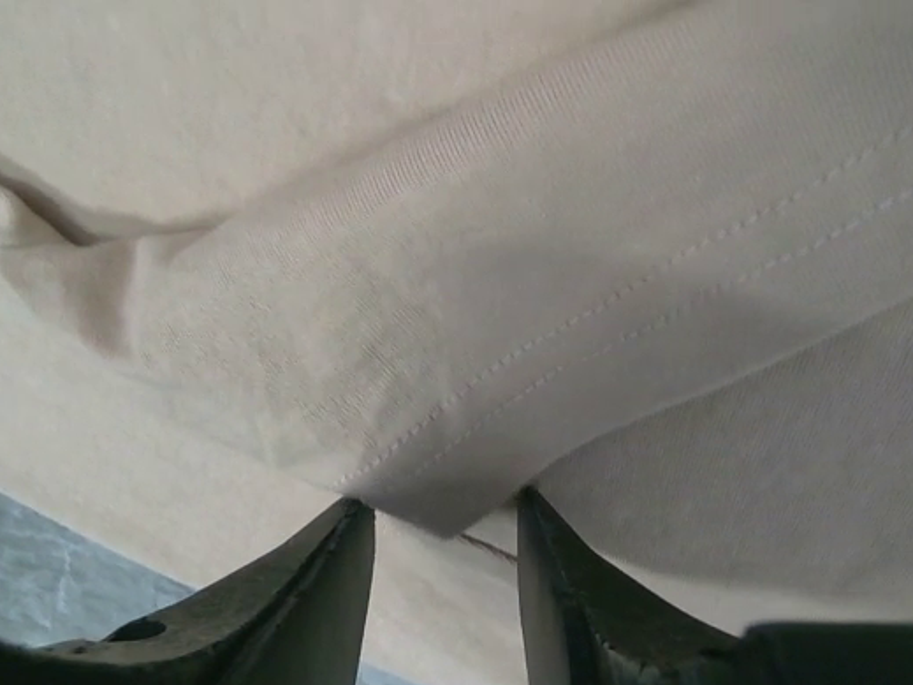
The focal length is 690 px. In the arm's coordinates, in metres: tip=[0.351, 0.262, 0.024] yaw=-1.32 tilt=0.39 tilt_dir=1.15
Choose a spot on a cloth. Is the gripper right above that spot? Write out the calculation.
Cloth: at (683, 277)
Where the gripper would land: (443, 505)
Error right in the picture ~ 0.040 m
Error up in the picture ~ 0.058 m
Picture right, in the arm's axes = (cos(yaw), sin(yaw)) = (cos(-1.32), sin(-1.32)) = (0.248, -0.969)
Picture up, in the arm's axes = (-sin(yaw), cos(yaw)) = (0.969, 0.248)
Move = error right * picture right + error up * picture up = 0.040 * (0.248, -0.969) + 0.058 * (0.969, 0.248) = (0.066, -0.024) m
Goal = tip + move = (0.351, 0.262) + (0.066, -0.024) = (0.417, 0.238) m
Length of the move = sqrt(0.066**2 + (-0.024)**2) = 0.070 m
Lined up (within 0.02 m)? 0.070 >= 0.02, so no
